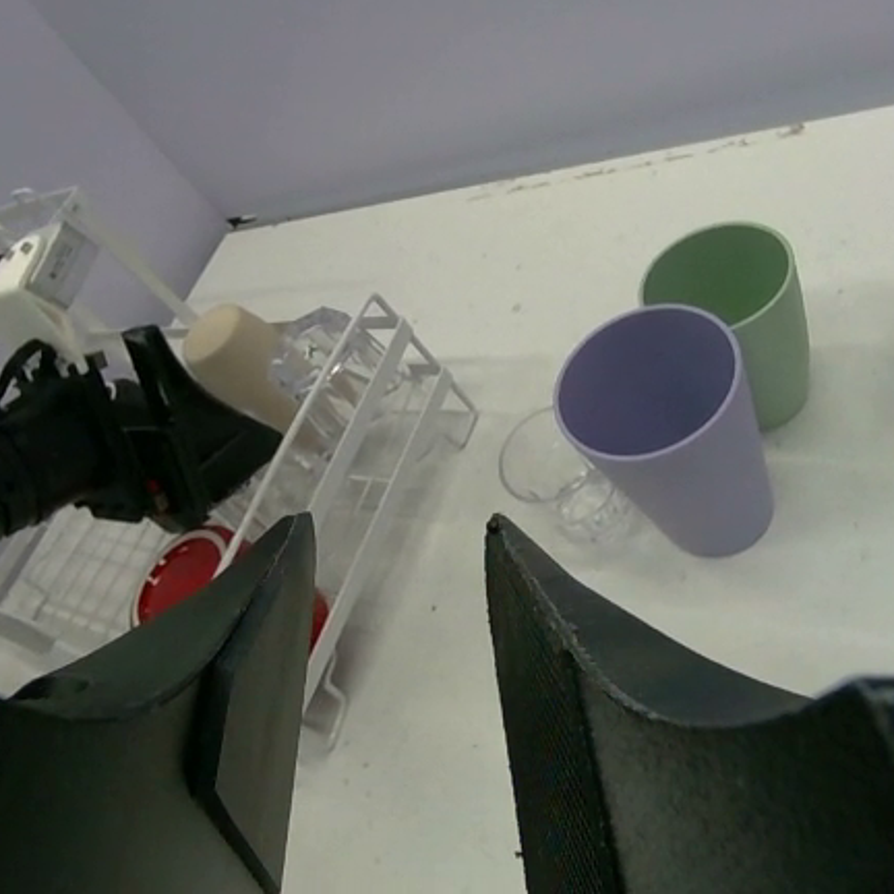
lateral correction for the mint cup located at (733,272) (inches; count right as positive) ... +7
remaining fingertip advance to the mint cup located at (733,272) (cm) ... 26
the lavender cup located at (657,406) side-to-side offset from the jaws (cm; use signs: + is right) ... +14
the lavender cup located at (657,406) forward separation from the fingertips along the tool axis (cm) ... 20
